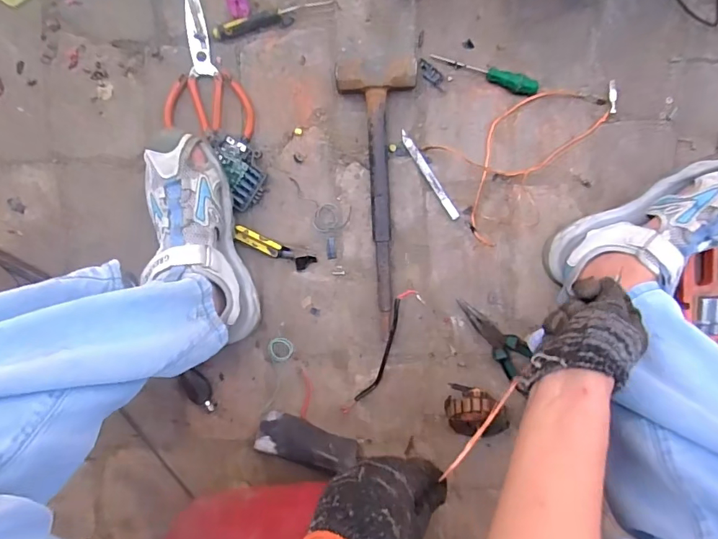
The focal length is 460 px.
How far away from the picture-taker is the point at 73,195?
587 mm

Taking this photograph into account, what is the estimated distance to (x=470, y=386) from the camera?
65.2 centimetres

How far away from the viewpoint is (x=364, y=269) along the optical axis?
2.068 feet

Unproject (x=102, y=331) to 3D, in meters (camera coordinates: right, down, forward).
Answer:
(-0.214, 0.051, 0.385)

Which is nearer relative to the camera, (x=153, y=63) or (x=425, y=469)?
(x=425, y=469)

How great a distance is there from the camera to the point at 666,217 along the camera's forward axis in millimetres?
519

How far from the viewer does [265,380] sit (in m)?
0.632

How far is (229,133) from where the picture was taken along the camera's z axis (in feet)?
1.931

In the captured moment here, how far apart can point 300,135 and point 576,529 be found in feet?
1.672

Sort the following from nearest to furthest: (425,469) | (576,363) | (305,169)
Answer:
(576,363), (425,469), (305,169)

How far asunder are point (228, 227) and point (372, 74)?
0.853 feet

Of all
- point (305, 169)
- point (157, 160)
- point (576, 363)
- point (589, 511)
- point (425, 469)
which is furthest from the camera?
point (305, 169)

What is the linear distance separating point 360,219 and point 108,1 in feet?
1.346

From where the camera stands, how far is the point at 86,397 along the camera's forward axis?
1.137ft

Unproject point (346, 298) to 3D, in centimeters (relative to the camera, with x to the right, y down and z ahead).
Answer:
(-1.7, 4.0, 63.3)

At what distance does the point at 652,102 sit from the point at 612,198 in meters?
0.140

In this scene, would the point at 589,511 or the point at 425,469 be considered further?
the point at 425,469

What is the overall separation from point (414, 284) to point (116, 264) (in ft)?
1.211

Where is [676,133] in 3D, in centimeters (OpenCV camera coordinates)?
(43.6, -18.7, 63.3)

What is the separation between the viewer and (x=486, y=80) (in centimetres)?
61.1

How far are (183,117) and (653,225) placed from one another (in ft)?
1.908

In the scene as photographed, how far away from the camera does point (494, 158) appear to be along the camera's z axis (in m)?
0.615

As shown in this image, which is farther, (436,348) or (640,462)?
(436,348)
